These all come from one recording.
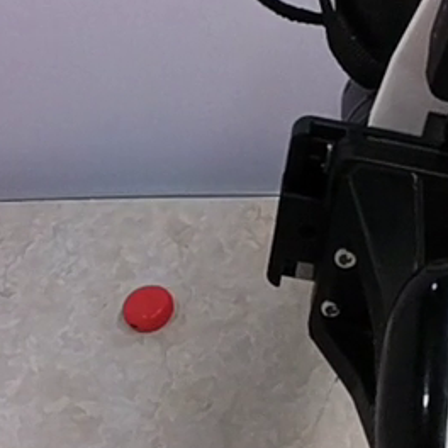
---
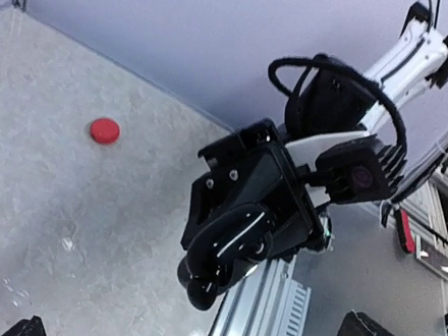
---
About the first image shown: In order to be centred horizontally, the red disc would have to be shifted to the right.
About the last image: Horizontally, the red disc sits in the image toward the left.
